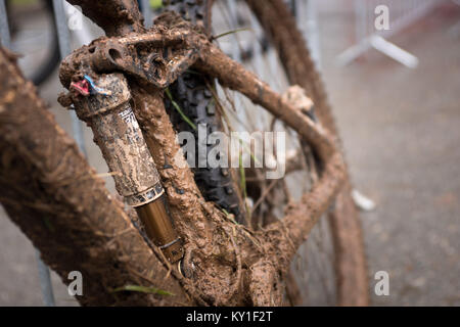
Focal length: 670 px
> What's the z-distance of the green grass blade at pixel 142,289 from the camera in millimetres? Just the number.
558
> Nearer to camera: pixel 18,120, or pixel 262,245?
pixel 18,120
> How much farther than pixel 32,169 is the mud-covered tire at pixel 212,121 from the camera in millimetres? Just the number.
248
